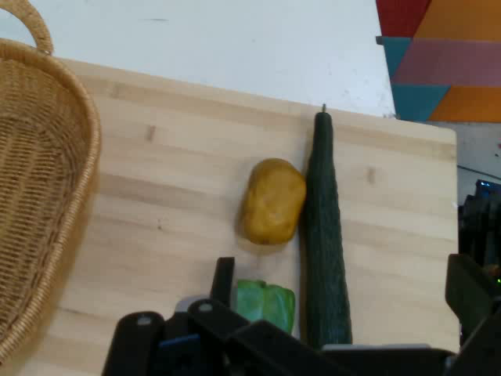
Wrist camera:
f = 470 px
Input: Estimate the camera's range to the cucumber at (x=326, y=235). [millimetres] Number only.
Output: 439
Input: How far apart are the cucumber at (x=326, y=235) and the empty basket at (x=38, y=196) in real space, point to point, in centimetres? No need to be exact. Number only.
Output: 28
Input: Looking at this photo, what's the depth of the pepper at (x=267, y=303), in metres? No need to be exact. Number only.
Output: 0.38
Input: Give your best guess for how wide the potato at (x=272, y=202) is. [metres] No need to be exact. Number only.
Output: 0.06
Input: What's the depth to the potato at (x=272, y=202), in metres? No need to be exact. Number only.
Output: 0.44
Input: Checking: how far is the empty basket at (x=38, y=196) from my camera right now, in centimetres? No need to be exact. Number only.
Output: 47
